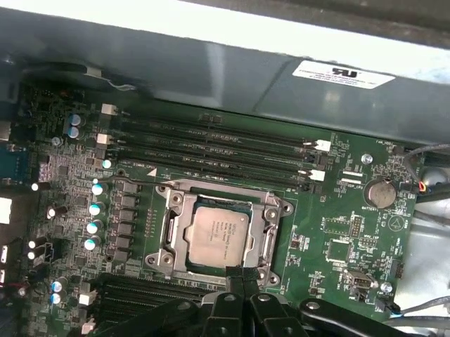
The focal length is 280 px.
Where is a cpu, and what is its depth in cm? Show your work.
Location: (217, 236)
Opposite edges: (186, 231), (244, 243)
Size in pixels = √((244 - 186)² + (243 - 231)²) = 59 px
Physical size ≈ 4.4 cm
Depth = focal length · physical size / size in pixels = 280 · 4.4 / 59 = 20.9 cm
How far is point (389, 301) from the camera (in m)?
0.215
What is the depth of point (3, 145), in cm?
19.8
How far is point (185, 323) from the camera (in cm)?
10.1
